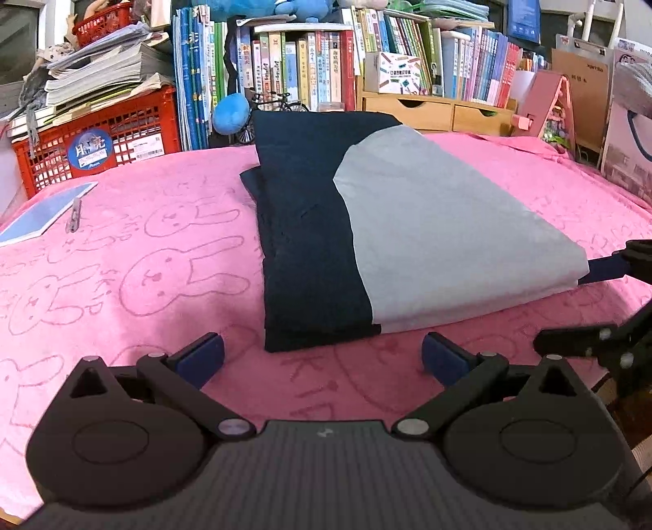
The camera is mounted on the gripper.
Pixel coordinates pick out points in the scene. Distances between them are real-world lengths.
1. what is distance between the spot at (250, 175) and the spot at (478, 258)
0.262 m
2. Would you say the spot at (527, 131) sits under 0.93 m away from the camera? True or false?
True
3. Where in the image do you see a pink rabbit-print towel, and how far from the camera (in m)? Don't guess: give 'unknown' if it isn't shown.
(143, 265), 0.209 m
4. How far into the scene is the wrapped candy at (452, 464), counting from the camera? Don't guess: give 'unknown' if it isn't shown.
unknown
